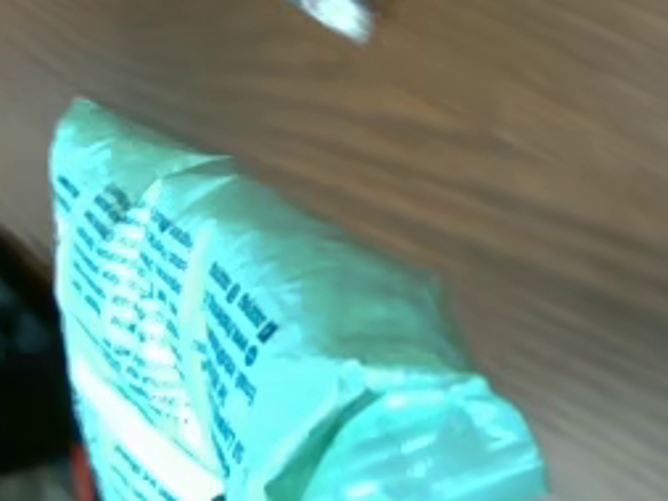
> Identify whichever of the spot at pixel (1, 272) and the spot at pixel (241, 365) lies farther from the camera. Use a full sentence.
Given the spot at pixel (1, 272) and the spot at pixel (241, 365), the farther one from the lens is the spot at pixel (1, 272).
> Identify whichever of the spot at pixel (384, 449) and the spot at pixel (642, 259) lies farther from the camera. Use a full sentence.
Given the spot at pixel (384, 449) and the spot at pixel (642, 259), the farther one from the lens is the spot at pixel (642, 259).
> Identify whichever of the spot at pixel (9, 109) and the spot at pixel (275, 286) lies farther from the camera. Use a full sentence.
Given the spot at pixel (9, 109) and the spot at pixel (275, 286), the farther one from the lens is the spot at pixel (9, 109).
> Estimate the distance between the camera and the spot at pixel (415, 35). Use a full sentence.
Looking through the camera, the spot at pixel (415, 35) is about 33.7 centimetres away.
